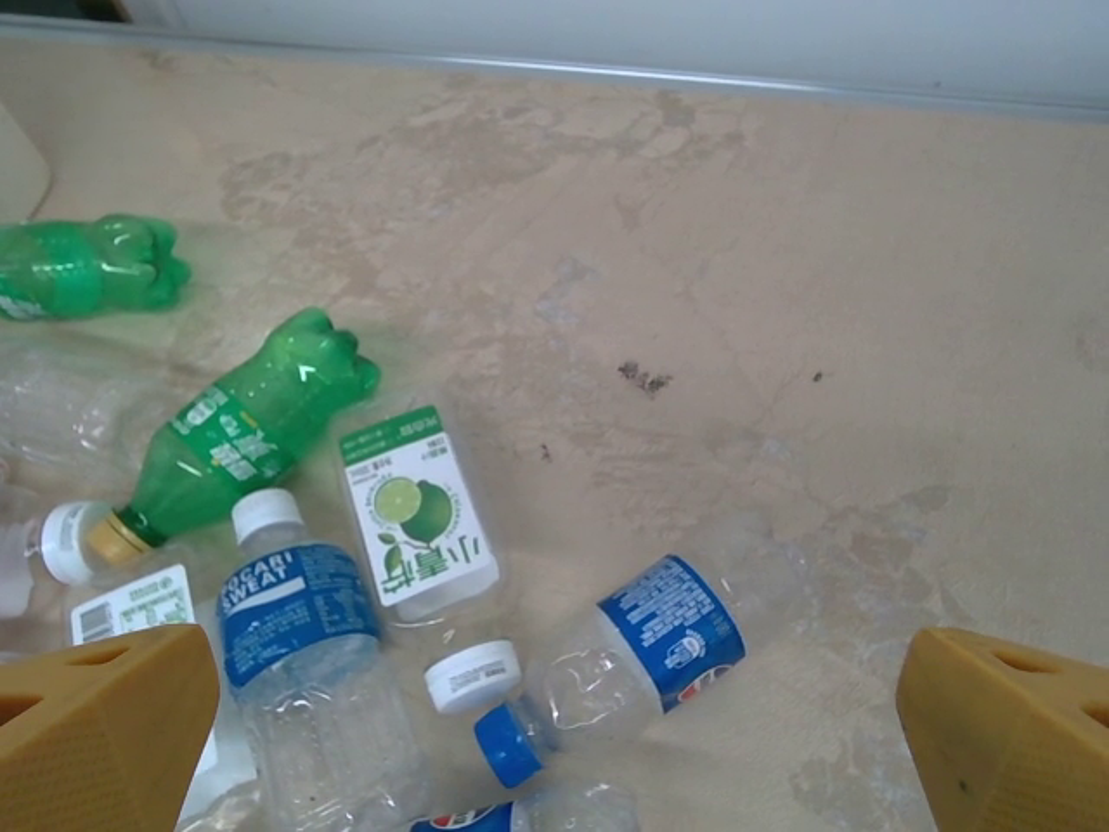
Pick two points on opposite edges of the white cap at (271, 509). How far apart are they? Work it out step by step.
Real size ≈ 2.9 cm
Edge pixels: (233, 521), (294, 503)
Size in pixels = √((294 − 233)² + (521 − 503)²) = 64 px
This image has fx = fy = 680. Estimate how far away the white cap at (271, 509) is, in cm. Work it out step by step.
Depth = focal length × real size ÷ size in pixels = 680 × 2.9 ÷ 64 = 30.8 cm
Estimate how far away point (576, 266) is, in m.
0.45
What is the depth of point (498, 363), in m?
0.41
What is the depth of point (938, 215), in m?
0.45
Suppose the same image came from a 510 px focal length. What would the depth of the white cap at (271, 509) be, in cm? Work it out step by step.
Depth = focal length × real size ÷ size in pixels = 510 × 2.9 ÷ 64 = 23.1 cm
